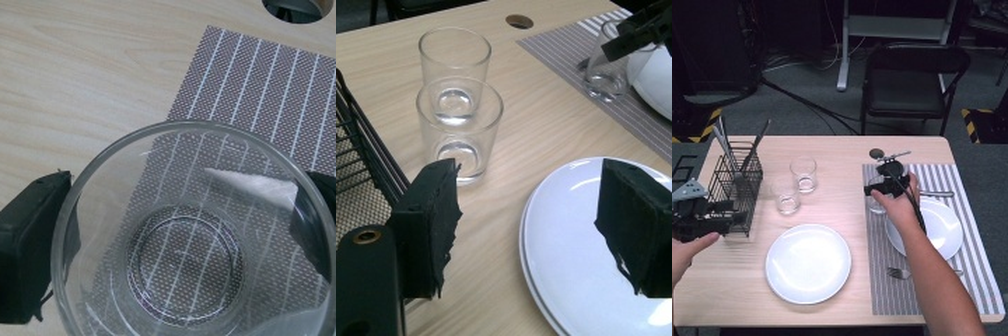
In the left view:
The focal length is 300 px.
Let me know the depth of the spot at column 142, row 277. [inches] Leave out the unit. 6.0
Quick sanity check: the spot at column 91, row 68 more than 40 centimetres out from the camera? nope
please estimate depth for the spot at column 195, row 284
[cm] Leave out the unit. 15.0
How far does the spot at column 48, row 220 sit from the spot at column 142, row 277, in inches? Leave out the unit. 3.6
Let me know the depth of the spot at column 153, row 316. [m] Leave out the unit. 0.143
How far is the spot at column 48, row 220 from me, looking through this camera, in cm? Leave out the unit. 7.3
